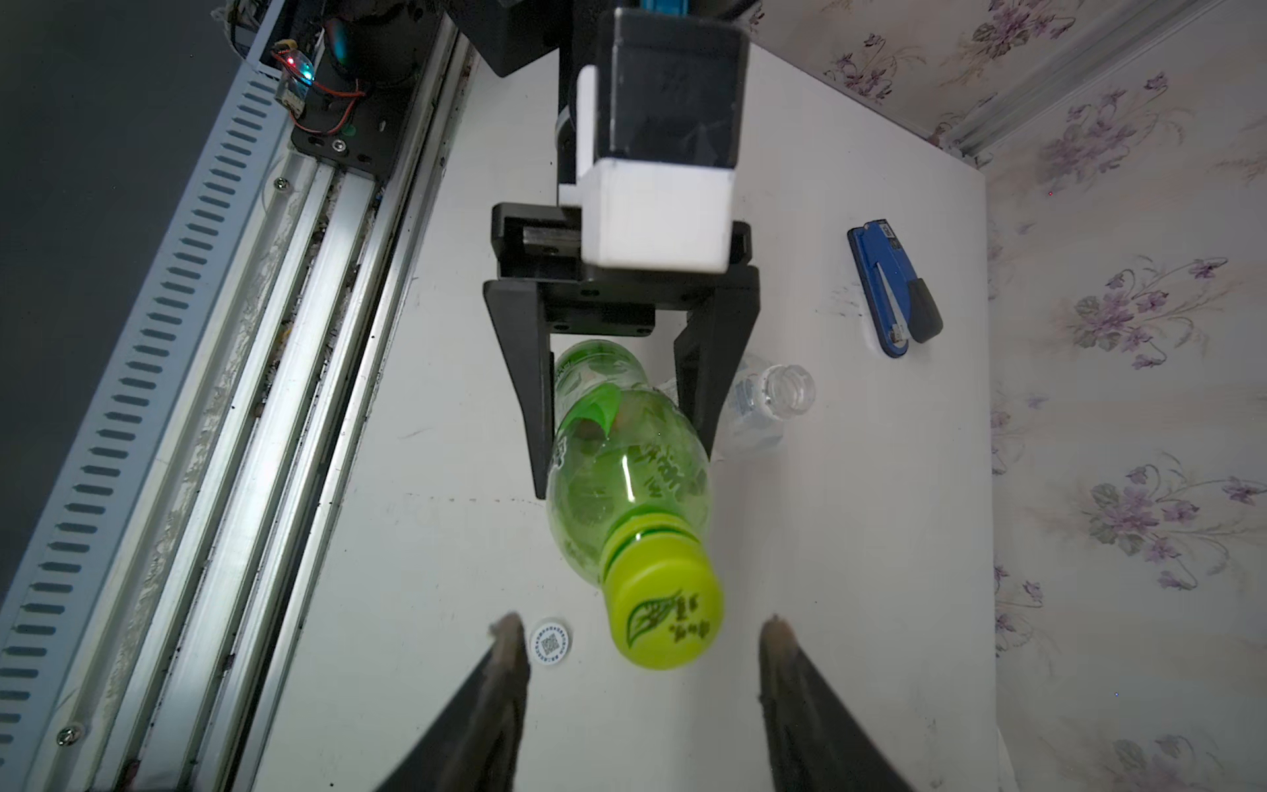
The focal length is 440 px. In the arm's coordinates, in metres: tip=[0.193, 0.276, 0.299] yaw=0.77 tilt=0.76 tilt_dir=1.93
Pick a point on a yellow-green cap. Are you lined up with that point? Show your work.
Yellow-green cap: pixel (662, 589)
Spot straight below the gripper: (632, 639)
Gap right in the image ≈ 0.005 m
Gap up in the image ≈ 0.011 m
Image right, in the arm's axes = (cos(yaw), sin(yaw)) = (cos(0.77), sin(0.77)) = (0.718, 0.696)
Image up, in the arm's axes = (-sin(yaw), cos(yaw)) = (-0.696, 0.718)
Move = gap right × image right + gap up × image up = 0.005 × (0.718, 0.696) + 0.011 × (-0.696, 0.718) = (-0.004, 0.011) m
New position = tip + move = (0.193, 0.276) + (-0.004, 0.011) = (0.189, 0.287) m
Length of the move = √((-0.004)² + 0.011²) = 0.012 m
Lined up (within 0.02 m)? 0.012 < 0.02, so yes
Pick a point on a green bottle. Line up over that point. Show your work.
Green bottle: pixel (627, 496)
Spot straight below the gripper: (632, 639)
Gap right in the image ≈ 0.007 m
Gap up in the image ≈ 0.030 m
Image right, in the arm's axes = (cos(yaw), sin(yaw)) = (cos(0.77), sin(0.77)) = (0.718, 0.696)
Image up, in the arm's axes = (-sin(yaw), cos(yaw)) = (-0.696, 0.718)
Move = gap right × image right + gap up × image up = 0.007 × (0.718, 0.696) + 0.030 × (-0.696, 0.718) = (-0.016, 0.026) m
New position = tip + move = (0.193, 0.276) + (-0.016, 0.026) = (0.177, 0.302) m
Length of the move = √((-0.016)² + 0.026²) = 0.031 m
Lined up to begin with (within 0.02 m)? 0.031 ≥ 0.02, so no
